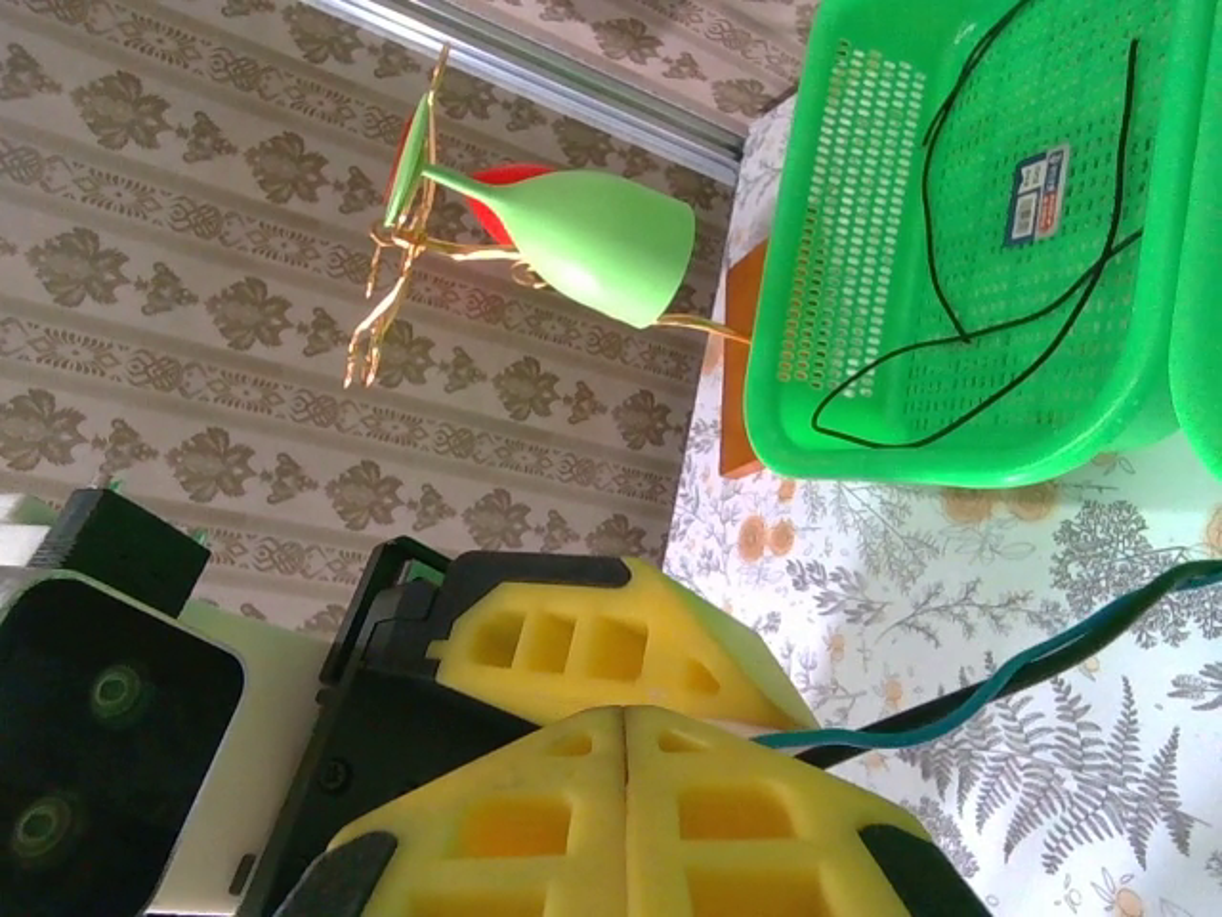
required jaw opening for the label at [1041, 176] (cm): 2.9
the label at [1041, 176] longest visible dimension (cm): 5.3
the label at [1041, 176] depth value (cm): 42.8
